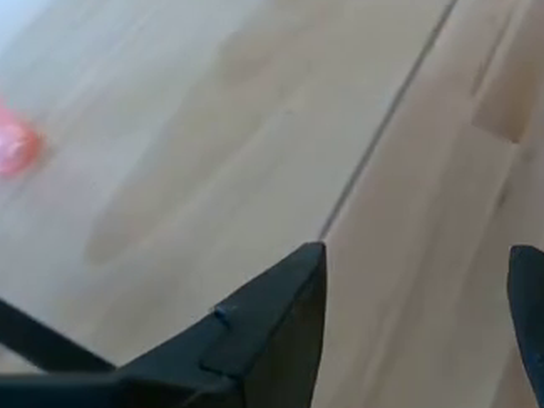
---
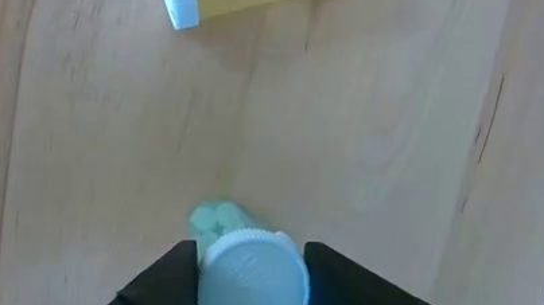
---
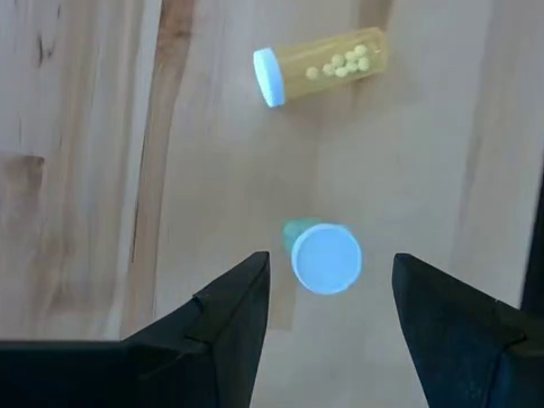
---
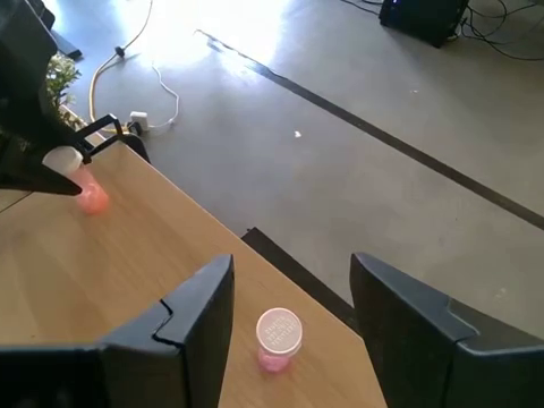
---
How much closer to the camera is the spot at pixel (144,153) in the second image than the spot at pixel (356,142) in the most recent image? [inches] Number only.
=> 64.7
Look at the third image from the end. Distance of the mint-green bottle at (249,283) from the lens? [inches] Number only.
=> 3.6
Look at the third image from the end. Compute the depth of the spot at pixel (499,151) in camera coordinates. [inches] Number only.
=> 7.3
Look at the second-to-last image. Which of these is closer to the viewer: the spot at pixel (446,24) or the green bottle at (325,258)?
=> green bottle at (325,258)
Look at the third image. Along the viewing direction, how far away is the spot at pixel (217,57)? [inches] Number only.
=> 7.6
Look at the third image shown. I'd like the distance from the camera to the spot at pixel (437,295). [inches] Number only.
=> 2.9
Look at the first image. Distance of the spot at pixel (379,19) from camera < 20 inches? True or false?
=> true
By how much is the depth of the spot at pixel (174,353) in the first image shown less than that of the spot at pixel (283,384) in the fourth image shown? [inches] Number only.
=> 7.1
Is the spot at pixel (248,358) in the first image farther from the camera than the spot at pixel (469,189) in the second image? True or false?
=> false
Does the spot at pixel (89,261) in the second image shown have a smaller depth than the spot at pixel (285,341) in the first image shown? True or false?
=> false
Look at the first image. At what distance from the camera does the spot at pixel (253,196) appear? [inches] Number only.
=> 8.7
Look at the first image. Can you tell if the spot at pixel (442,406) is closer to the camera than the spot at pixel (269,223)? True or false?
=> false
